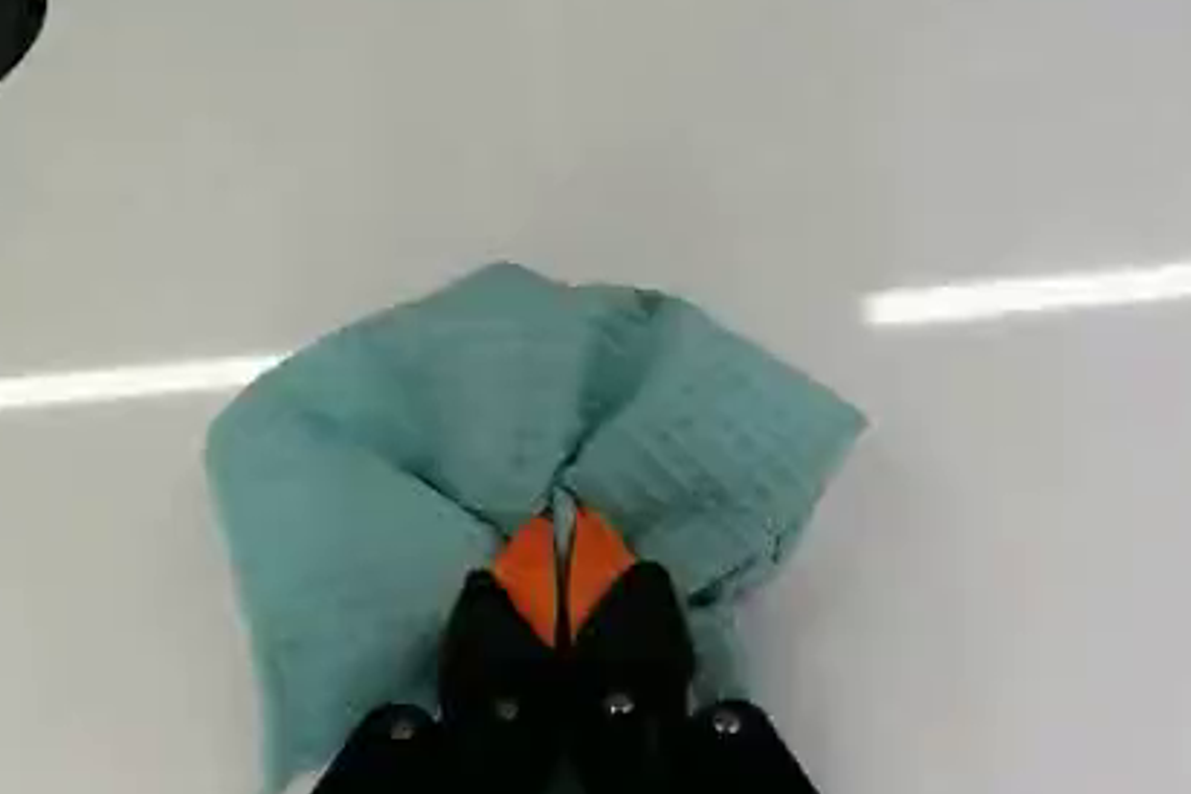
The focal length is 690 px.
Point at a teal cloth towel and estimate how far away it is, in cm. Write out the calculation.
Location: (372, 473)
Edge pixels: (237, 567), (863, 420)
Apparent size = √((863 - 237)² + (567 - 420)²) = 643 px
Actual size ≈ 16.9 cm
Distance = focal length · actual size / apparent size = 690 · 16.9 / 643 = 18.1 cm
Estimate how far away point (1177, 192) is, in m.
0.225
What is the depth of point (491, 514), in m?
0.178
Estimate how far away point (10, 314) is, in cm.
25.4
